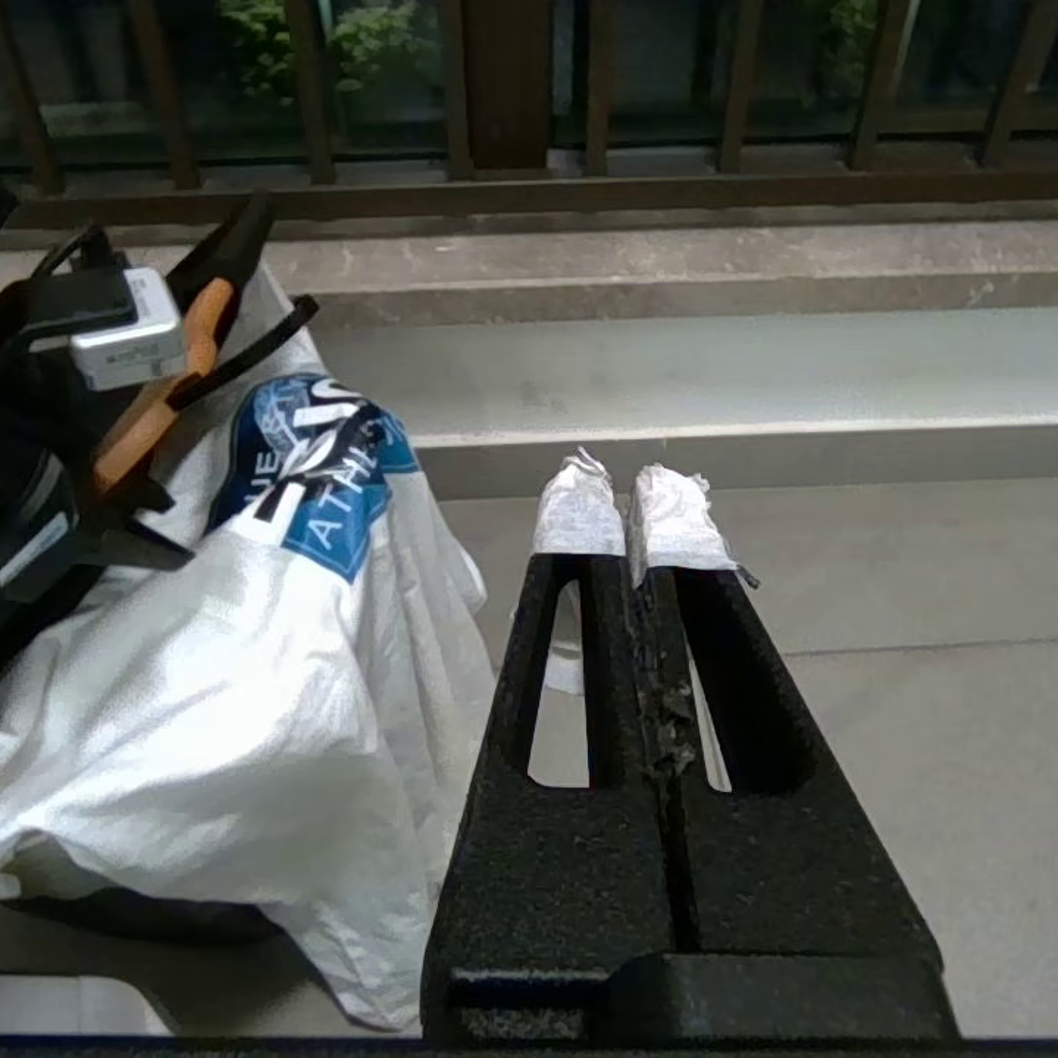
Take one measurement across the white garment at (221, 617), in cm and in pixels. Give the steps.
True size ≈ 31.4 cm
Opposite edges: (157, 897), (285, 347)
Size in pixels = √((285 - 157)² + (897 - 347)²) = 565 px
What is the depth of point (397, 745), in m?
0.517
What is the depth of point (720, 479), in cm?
100.9
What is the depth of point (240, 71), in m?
0.840
